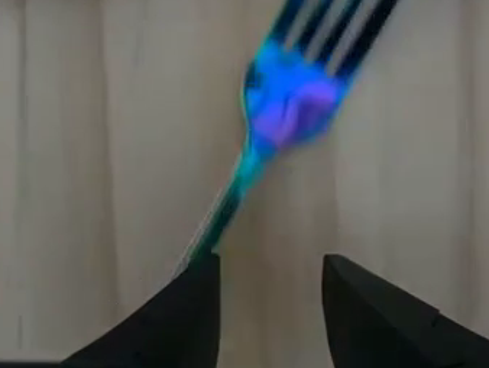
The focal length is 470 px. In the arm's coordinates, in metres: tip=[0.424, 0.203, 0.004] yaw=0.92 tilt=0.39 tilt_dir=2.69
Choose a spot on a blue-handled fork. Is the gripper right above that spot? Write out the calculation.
Blue-handled fork: at (281, 97)
Where the gripper would land: (280, 274)
Error right in the image ≈ 0.000 m
Error up in the image ≈ 0.044 m
Image right, in the arm's axes = (cos(yaw), sin(yaw)) = (cos(0.92), sin(0.92)) = (0.606, 0.796)
Image up, in the arm's axes = (-sin(yaw), cos(yaw)) = (-0.796, 0.606)
Move = error right · image right + error up · image up = 0.000 · (0.606, 0.796) + 0.044 · (-0.796, 0.606) = (-0.035, 0.027) m
New position = tip + move = (0.424, 0.203) + (-0.035, 0.027) = (0.389, 0.230) m
Distance to move = √((-0.035)² + 0.027²) = 0.044 m
Lined up (within 0.02 m)? 0.044 ≥ 0.02, so no
